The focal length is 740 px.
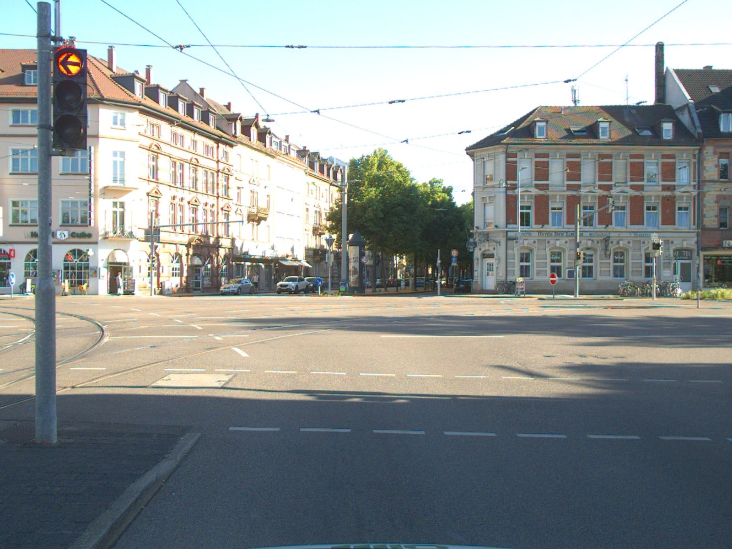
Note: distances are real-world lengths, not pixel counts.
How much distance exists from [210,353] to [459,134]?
41.3 feet

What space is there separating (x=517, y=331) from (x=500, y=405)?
10.1 m

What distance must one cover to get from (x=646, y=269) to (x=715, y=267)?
1104 centimetres

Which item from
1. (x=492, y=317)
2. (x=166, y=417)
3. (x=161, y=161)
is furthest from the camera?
(x=161, y=161)

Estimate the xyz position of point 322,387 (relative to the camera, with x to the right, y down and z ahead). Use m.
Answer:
(-0.56, 1.37, 9.42)

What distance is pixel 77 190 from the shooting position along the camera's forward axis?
186ft

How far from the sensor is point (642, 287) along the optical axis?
5327 centimetres

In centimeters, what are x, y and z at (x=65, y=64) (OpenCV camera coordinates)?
(-249, -165, 605)

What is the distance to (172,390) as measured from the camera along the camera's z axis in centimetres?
875

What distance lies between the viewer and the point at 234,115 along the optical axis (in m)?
77.6

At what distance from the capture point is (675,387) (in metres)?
10.2

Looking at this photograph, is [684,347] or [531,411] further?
[684,347]

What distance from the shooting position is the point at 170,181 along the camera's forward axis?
63.9 meters

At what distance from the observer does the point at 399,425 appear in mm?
7327

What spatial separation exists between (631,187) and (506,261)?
11.4 meters

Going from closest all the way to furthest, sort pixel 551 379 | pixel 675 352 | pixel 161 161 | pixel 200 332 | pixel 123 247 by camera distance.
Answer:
pixel 551 379
pixel 675 352
pixel 200 332
pixel 123 247
pixel 161 161

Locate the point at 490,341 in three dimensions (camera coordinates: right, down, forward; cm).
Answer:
(264, 137, 1574)

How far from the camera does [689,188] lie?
191 ft

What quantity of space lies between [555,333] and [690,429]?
34.2ft

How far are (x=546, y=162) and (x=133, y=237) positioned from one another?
32737 millimetres

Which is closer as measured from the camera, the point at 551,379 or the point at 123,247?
the point at 551,379

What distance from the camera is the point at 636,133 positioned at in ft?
195
